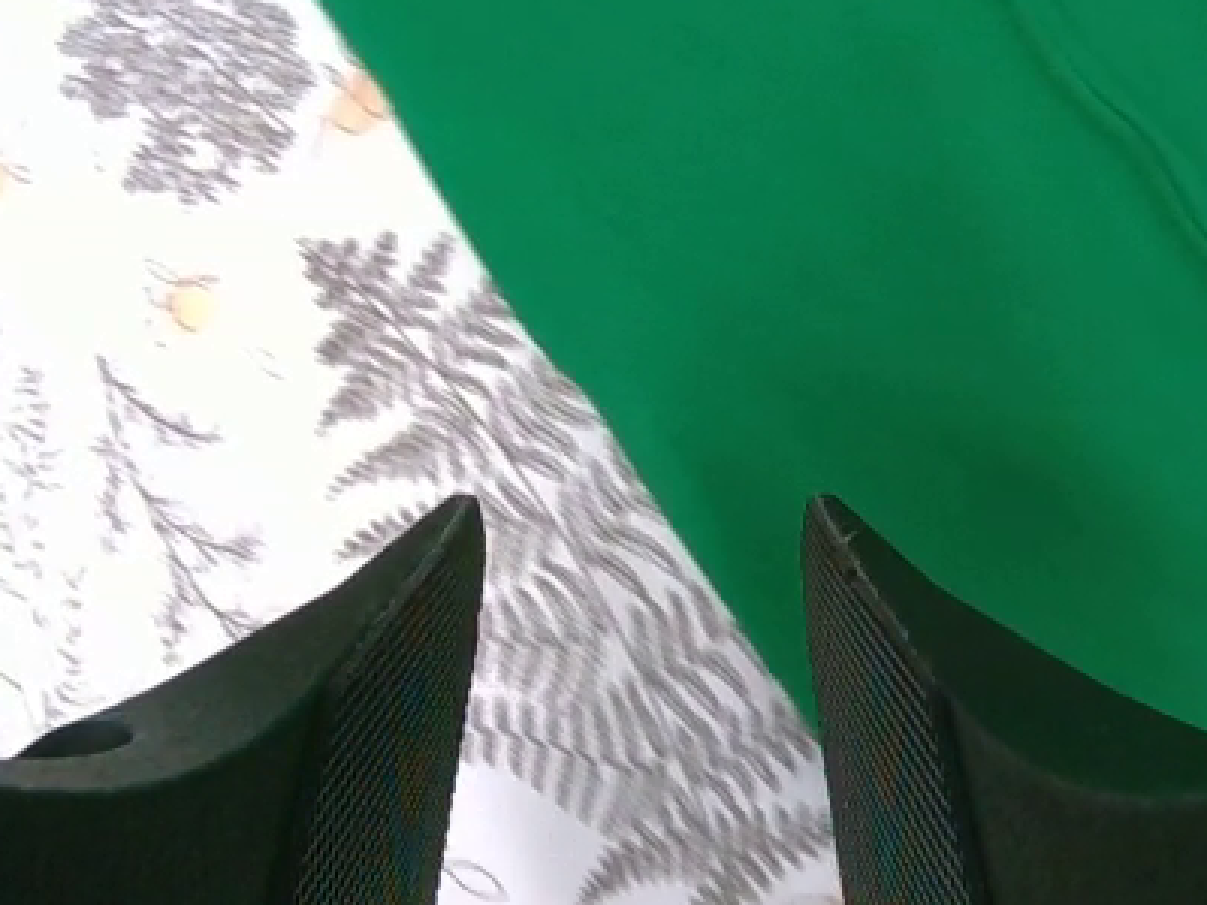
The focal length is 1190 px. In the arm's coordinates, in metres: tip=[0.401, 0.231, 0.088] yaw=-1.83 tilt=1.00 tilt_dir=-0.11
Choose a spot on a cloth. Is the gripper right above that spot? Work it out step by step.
Cloth: at (95, 327)
Going straight down, the gripper lands at: (726, 520)
Error right in the image ≈ -0.137 m
Error up in the image ≈ 0.039 m
Image right, in the arm's axes = (cos(yaw), sin(yaw)) = (cos(-1.83), sin(-1.83)) = (-0.256, -0.967)
Image up, in the arm's axes = (-sin(yaw), cos(yaw)) = (0.967, -0.256)
Move = error right × image right + error up × image up = -0.137 × (-0.256, -0.967) + 0.039 × (0.967, -0.256) = (0.073, 0.122) m
New position = tip + move = (0.401, 0.231) + (0.073, 0.122) = (0.474, 0.353) m
Distance to move = √(0.073² + 0.122²) = 0.142 m
Lined up (within 0.02 m)? 0.142 ≥ 0.02, so no
